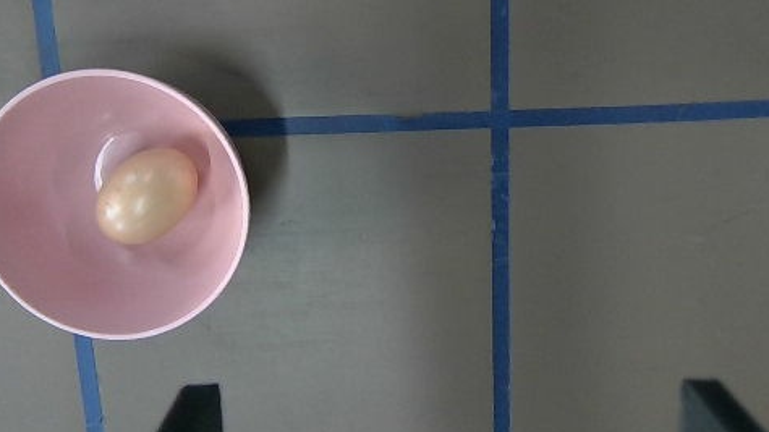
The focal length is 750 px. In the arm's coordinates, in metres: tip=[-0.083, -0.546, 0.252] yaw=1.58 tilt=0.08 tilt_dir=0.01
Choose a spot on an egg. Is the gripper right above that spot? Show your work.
Egg: at (148, 194)
Going straight down, the gripper lands at: (410, 149)
Gap right in the picture: about -0.138 m
Gap up in the picture: about -0.019 m
Picture right, in the arm's axes = (cos(yaw), sin(yaw)) = (cos(1.58), sin(1.58)) = (-0.009, 1.000)
Picture up, in the arm's axes = (-sin(yaw), cos(yaw)) = (-1.000, -0.009)
Move = gap right * picture right + gap up * picture up = -0.138 * (-0.009, 1.000) + (-0.019) * (-1.000, -0.009) = (0.020, -0.138) m
Goal = tip + move = (-0.083, -0.546) + (0.020, -0.138) = (-0.063, -0.684) m
Length of the move = sqrt(0.020^2 + (-0.138)^2) = 0.139 m
Lined up (within 0.02 m)? 0.139 >= 0.02, so no
